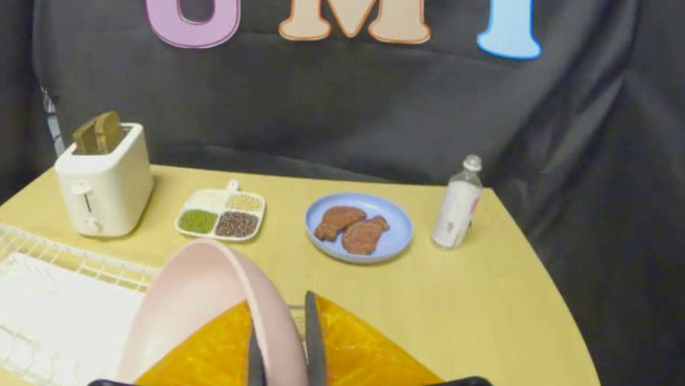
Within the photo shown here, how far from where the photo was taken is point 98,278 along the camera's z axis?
45.1cm

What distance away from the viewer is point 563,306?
0.512 metres

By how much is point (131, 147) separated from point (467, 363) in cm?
69.6

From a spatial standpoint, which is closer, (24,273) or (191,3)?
(24,273)

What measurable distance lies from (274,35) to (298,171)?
407 mm

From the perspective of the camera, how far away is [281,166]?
36.89 inches

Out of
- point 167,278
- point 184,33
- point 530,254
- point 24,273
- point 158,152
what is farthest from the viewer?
point 158,152

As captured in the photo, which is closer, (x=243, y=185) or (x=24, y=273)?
(x=24, y=273)

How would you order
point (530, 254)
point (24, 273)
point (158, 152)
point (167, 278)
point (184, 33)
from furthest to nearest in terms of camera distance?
point (158, 152) > point (184, 33) > point (530, 254) > point (24, 273) > point (167, 278)

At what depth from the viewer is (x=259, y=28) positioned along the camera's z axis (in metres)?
0.732

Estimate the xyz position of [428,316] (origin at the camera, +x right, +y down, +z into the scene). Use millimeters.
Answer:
(132, 212, 494)

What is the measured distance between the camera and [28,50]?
25.36 inches

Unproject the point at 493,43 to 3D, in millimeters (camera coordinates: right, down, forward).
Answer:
(367, -384, 711)

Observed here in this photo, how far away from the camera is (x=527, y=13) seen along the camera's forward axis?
65.7 cm

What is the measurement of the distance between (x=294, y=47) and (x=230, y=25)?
169mm

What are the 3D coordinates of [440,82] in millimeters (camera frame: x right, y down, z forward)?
(239, -292, 785)

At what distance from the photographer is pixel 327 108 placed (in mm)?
845

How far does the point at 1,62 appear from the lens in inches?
22.33

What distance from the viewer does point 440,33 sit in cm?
72.2

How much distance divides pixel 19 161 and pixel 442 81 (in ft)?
4.029

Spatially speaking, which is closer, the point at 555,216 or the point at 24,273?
the point at 24,273

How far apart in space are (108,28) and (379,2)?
70.6 cm

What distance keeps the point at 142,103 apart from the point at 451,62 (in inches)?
31.95
